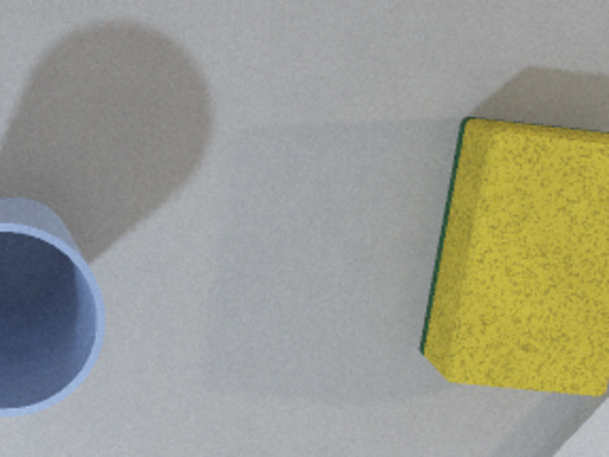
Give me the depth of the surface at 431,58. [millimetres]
527 mm
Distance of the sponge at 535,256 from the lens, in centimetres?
51.1 cm
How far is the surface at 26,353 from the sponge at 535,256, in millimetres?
214 mm
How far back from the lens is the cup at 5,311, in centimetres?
49.5 cm
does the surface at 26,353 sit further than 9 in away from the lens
Yes
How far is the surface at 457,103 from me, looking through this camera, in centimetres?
53.3 cm
